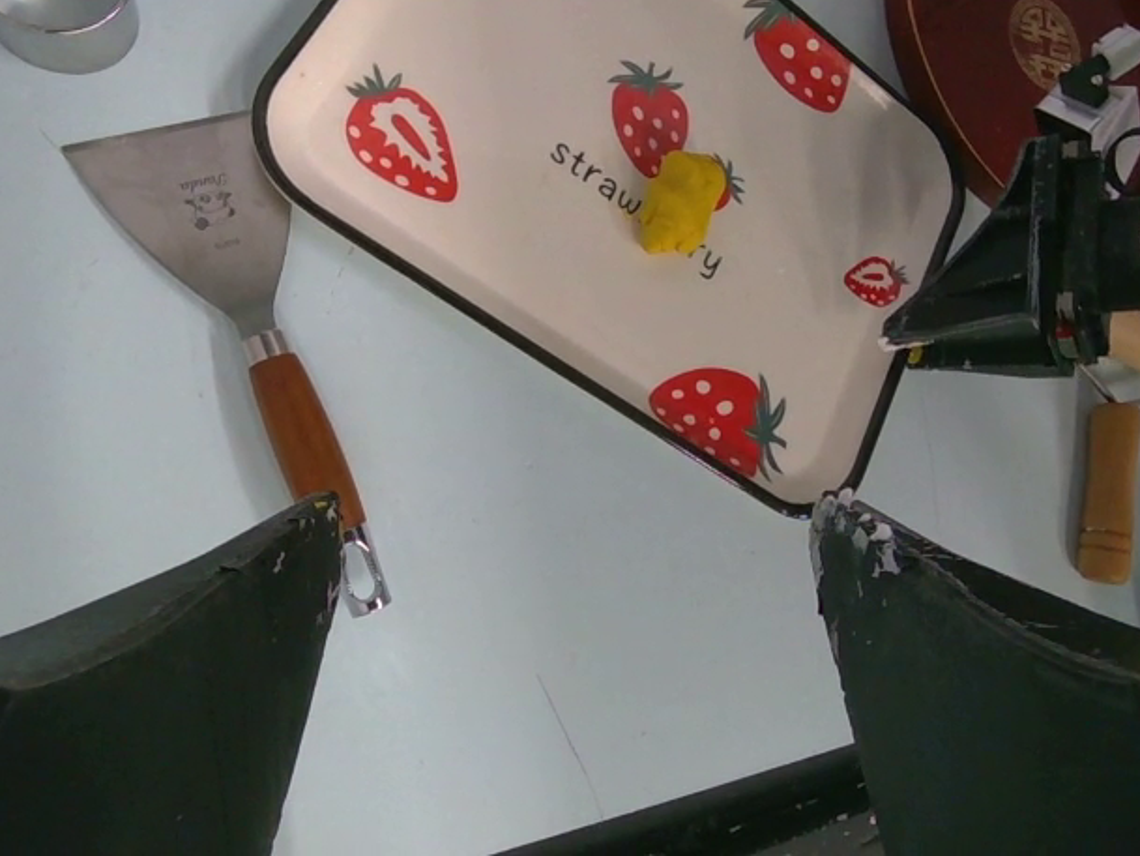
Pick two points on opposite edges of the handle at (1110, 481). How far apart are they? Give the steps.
True span ≈ 11.6 cm
Edges: (1103, 581), (1117, 403)
Apparent span = sqrt((1117 - 1103)^2 + (581 - 403)^2) = 179 px
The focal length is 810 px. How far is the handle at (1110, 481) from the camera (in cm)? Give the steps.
Depth = focal length * true span / apparent span = 810 * 11.6 / 179 = 52.5 cm
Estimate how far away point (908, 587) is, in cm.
10.5
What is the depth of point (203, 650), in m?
0.095
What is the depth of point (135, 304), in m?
0.328
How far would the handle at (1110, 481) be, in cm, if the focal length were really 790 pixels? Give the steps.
Depth = focal length * true span / apparent span = 790 * 11.6 / 179 = 51.2 cm
